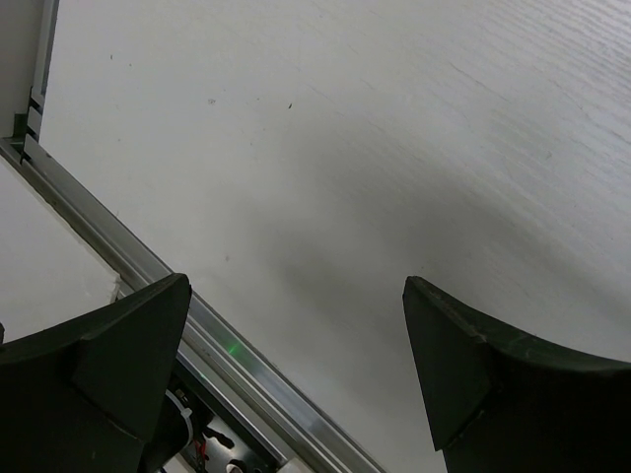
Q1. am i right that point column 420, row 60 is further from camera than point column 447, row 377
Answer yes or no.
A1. Yes.

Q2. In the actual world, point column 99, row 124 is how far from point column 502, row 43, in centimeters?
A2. The distance of point column 99, row 124 from point column 502, row 43 is about 27.9 cm.

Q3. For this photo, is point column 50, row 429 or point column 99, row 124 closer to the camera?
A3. In the depth comparison of point column 50, row 429 and point column 99, row 124, the closer one is point column 50, row 429.

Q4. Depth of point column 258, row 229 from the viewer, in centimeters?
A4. The camera sees point column 258, row 229 at a depth of 25.3 cm.

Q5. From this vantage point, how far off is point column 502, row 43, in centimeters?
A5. The scene depth at point column 502, row 43 is 16.4 cm.

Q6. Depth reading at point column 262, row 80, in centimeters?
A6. Along the camera's viewing axis, point column 262, row 80 is 22.2 cm out.

